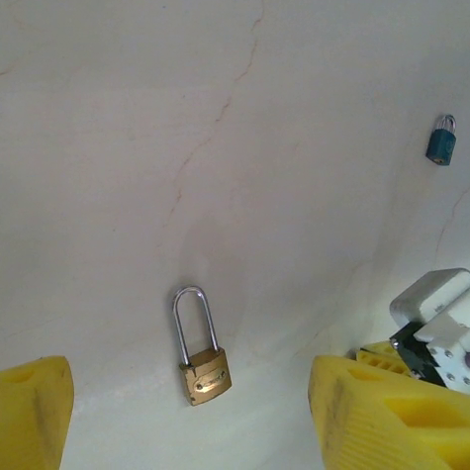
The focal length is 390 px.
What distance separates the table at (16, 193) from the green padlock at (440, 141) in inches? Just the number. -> 13.2
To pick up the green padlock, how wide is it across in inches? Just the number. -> 0.9
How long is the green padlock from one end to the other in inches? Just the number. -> 1.8
